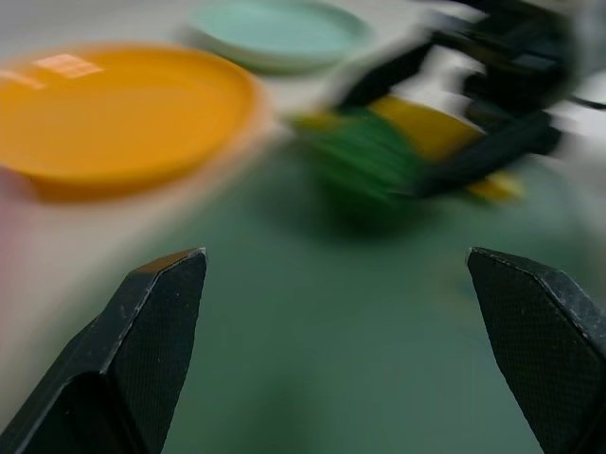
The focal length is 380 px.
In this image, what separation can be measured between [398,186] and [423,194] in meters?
0.01

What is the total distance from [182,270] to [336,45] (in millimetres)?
417

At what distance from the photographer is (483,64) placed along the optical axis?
19.7cm

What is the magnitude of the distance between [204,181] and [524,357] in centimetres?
20.8

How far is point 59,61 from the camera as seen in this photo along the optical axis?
12.14 inches

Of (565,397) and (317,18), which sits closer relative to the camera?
(565,397)

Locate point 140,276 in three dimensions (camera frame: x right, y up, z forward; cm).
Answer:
(-3.2, -1.0, 7.3)

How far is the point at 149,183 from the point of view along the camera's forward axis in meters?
0.24

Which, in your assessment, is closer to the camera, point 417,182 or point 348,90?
point 417,182

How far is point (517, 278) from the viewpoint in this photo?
0.257 ft

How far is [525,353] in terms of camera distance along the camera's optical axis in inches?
2.98

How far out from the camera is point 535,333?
0.237 ft

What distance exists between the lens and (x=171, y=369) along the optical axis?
7.5cm

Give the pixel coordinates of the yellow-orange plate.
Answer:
[113,113]

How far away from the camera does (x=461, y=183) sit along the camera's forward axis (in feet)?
0.55

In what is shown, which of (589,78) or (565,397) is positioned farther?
(589,78)

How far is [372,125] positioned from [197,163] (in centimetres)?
12.0

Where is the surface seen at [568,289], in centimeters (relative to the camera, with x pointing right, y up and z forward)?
(5.0, -1.2, 6.9)
